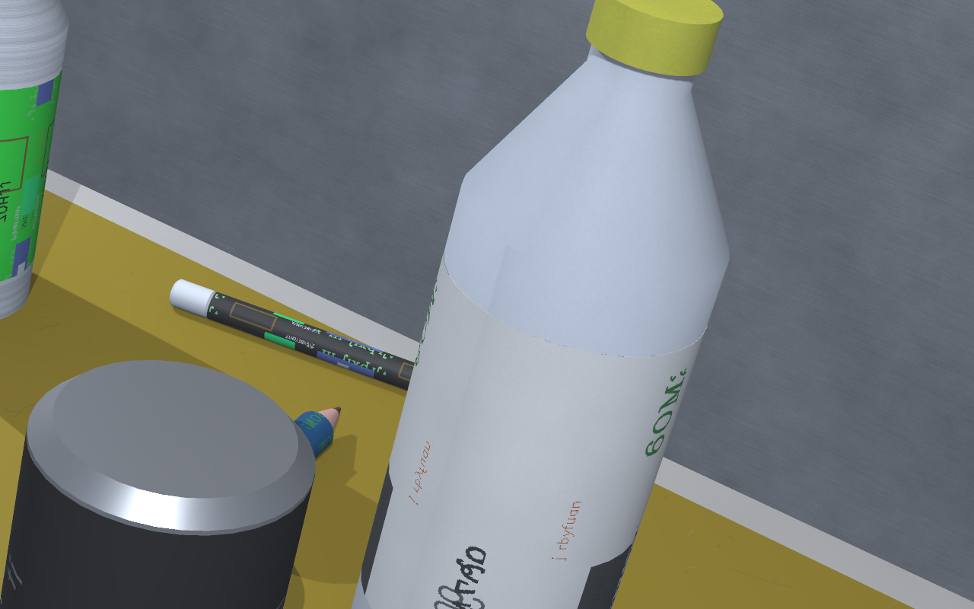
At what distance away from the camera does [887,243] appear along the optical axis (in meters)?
0.948

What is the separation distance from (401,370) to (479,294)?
7.27 inches

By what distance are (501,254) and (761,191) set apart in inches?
21.07

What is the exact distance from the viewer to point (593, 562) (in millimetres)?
491

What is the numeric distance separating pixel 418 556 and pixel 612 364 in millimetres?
79

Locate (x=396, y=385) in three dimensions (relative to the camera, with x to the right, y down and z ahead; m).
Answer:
(-0.031, 0.027, 0.644)

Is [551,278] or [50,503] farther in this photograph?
[551,278]

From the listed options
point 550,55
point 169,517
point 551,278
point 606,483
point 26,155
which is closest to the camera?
point 169,517

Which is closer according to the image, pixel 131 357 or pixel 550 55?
pixel 131 357

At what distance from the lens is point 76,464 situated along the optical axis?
13.11 inches

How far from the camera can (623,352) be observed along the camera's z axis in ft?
1.496

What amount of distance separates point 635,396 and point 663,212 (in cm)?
4.7

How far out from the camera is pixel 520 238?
450 millimetres

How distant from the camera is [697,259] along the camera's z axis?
0.456 m

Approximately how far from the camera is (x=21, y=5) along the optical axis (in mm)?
575

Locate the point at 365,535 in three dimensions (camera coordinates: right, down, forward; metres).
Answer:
(-0.036, 0.069, 0.568)

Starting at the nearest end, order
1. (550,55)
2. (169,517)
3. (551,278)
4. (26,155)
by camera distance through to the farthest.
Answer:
(169,517) < (551,278) < (26,155) < (550,55)

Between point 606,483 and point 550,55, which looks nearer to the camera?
point 606,483

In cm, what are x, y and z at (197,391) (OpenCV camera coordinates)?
(-5.5, 1.6, 36.2)

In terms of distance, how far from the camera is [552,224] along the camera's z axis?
1.468 ft

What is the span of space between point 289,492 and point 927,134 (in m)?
0.639

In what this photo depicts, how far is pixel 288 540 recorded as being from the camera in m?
0.349

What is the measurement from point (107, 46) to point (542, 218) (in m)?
0.721
